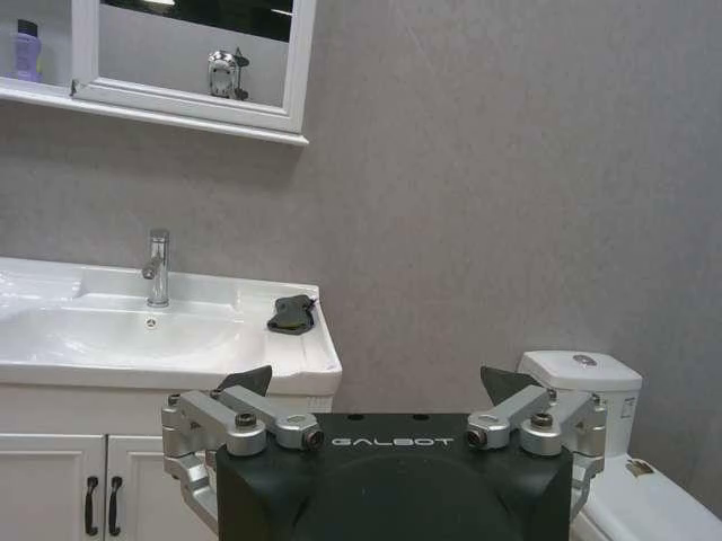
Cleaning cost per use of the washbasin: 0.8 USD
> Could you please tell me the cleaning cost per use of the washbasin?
The cleaning cost is 0.8 USD per use.
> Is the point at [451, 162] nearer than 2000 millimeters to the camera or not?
Yes.
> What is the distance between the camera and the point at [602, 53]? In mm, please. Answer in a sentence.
From the lens, the point at [602, 53] is about 1094 millimeters away.
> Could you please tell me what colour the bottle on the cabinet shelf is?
The bottle is purple with a dark cap.
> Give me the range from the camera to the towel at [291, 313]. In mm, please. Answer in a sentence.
The depth of the towel at [291, 313] is 985 millimeters.
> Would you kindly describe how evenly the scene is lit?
The scene has fairly soft, even indoor lighting, with the wall slightly dim.
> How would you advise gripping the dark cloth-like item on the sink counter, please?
Pinch a raised fold gently.
